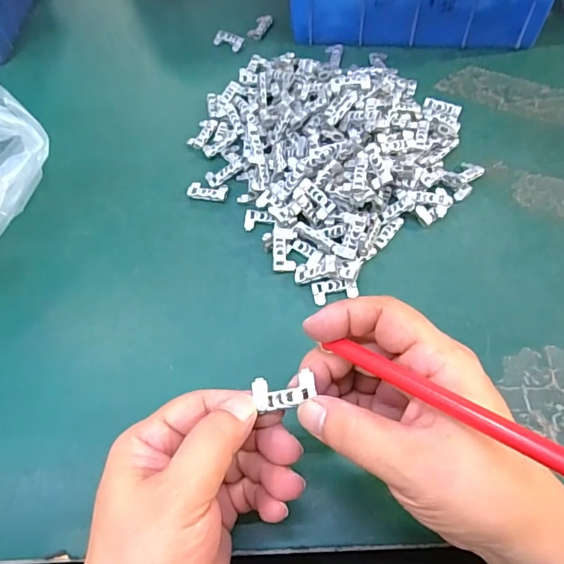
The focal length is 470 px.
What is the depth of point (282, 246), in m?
0.33
